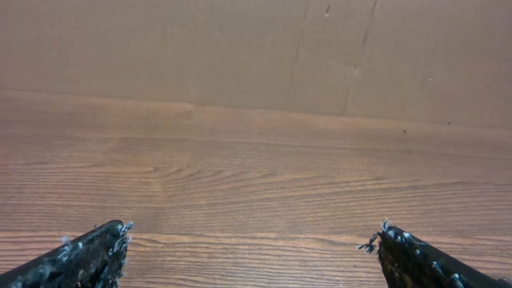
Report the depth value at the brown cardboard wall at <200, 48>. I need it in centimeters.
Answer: It's roughly 55.1 cm from the lens.
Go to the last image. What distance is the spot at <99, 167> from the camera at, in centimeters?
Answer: 37.2 cm from the camera.
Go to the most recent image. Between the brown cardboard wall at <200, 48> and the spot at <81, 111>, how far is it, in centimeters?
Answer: About 26.9 cm, straight-line.
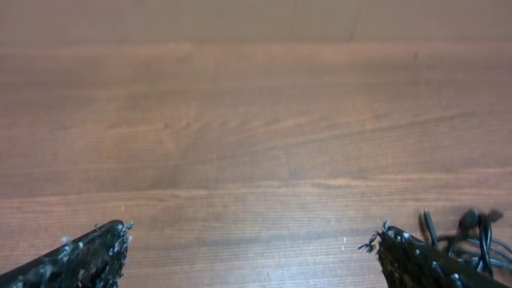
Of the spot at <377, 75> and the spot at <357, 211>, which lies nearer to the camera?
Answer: That would be the spot at <357, 211>.
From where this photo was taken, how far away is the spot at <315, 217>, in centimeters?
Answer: 32.3 cm from the camera.
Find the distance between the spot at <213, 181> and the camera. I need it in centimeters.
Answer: Approximately 35.0 cm.
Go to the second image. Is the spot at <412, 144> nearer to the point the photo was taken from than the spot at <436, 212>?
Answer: no
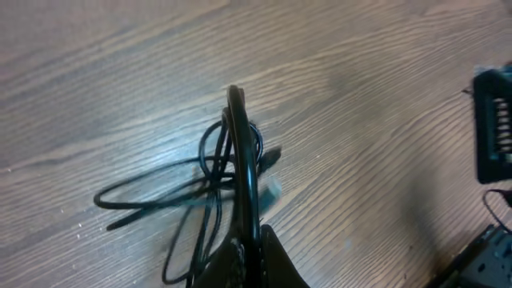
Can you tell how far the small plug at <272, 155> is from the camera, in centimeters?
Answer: Roughly 33.9 cm.
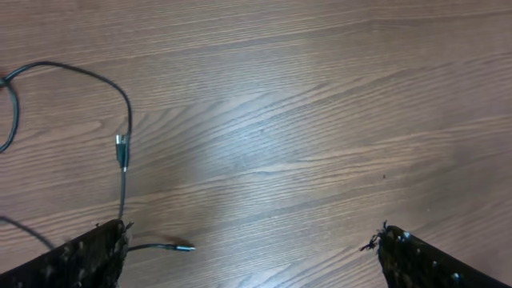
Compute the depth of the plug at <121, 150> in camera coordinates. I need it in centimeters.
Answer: It's about 38.5 cm away.
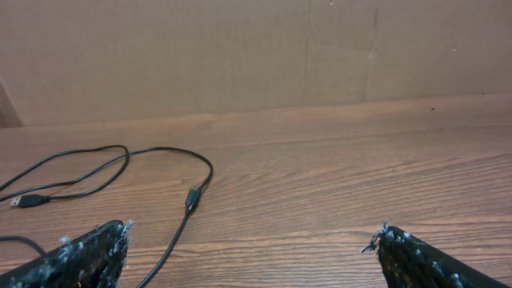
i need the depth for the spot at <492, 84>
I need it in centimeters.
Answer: Maybe 64.2 cm.
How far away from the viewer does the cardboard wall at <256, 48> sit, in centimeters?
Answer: Close to 56.4 cm.
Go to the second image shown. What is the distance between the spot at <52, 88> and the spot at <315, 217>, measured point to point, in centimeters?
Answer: It comes to 49.8 cm.
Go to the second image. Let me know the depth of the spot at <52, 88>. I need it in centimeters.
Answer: Estimated at 46.2 cm.
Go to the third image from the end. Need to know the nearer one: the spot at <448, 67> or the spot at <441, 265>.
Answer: It's the spot at <441, 265>.
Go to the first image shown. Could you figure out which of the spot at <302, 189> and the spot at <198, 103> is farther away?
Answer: The spot at <198, 103> is further.
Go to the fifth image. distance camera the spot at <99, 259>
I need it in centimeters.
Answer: Depth: 7.9 cm.
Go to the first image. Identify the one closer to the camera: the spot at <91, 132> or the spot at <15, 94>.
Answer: I'd say the spot at <91, 132>.
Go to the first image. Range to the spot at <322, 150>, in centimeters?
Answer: Depth: 48.6 cm.
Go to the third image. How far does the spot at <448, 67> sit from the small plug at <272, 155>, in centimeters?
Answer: My estimate is 39.7 cm.
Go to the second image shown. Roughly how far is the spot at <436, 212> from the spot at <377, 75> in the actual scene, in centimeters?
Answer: Straight line: 29.4 cm.
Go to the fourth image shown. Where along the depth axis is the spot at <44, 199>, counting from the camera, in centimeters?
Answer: Around 37.0 cm.
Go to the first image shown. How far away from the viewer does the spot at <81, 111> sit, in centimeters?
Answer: 50.8 cm or so.
